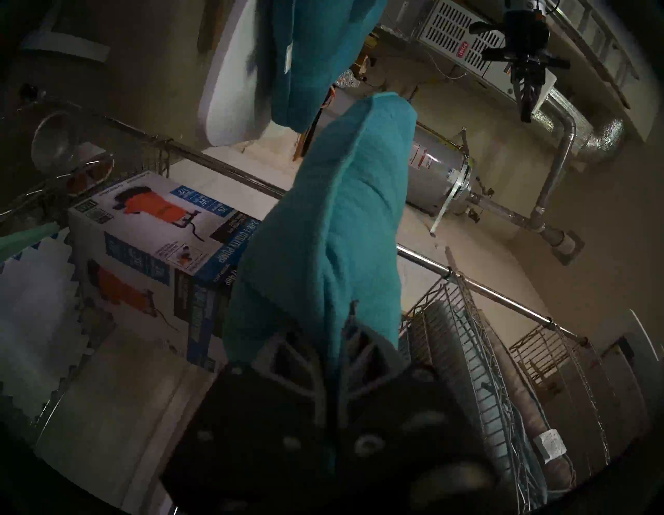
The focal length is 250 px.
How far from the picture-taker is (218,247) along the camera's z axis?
39.5 centimetres

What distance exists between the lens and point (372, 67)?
2.013m

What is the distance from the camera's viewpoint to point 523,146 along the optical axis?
223.8 cm

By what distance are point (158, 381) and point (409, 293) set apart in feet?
3.969

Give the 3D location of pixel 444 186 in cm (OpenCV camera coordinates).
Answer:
(97.6, -54.1, 205.6)

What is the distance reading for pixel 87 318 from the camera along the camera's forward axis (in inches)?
17.15

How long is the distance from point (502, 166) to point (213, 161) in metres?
2.848

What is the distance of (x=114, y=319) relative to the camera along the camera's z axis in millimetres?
433

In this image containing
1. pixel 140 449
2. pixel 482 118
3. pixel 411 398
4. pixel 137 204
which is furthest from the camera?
pixel 482 118

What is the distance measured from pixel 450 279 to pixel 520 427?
35.0 cm

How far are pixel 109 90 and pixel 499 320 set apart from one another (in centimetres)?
235.0

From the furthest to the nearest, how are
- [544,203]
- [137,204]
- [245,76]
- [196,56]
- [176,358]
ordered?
[544,203] > [196,56] > [176,358] > [137,204] > [245,76]

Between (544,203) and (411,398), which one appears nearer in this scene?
(411,398)

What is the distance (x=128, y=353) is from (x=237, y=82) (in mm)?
702

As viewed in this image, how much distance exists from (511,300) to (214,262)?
69.5 cm

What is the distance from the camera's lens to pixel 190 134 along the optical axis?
1.466 metres

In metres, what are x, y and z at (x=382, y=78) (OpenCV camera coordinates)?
(0.474, -1.503, 2.051)

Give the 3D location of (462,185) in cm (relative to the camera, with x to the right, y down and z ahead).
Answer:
(112.9, -55.4, 204.2)

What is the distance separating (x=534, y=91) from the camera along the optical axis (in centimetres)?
32.8

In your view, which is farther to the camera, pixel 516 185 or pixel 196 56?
pixel 516 185

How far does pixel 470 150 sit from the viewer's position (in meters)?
2.359

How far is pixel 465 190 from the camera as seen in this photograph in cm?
208.1
